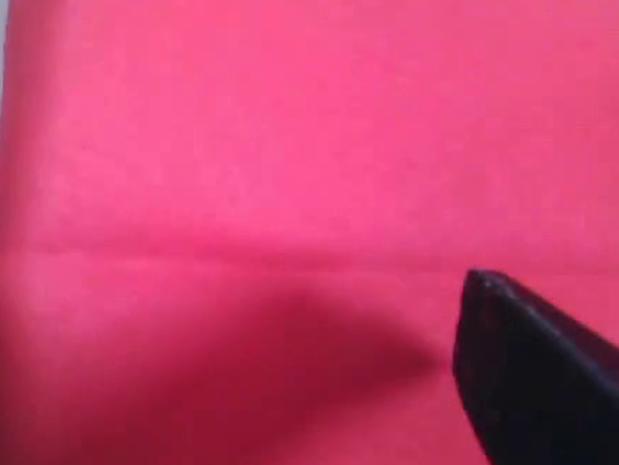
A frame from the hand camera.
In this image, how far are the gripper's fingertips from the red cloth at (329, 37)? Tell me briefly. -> About 6.0 cm from the red cloth at (329, 37).
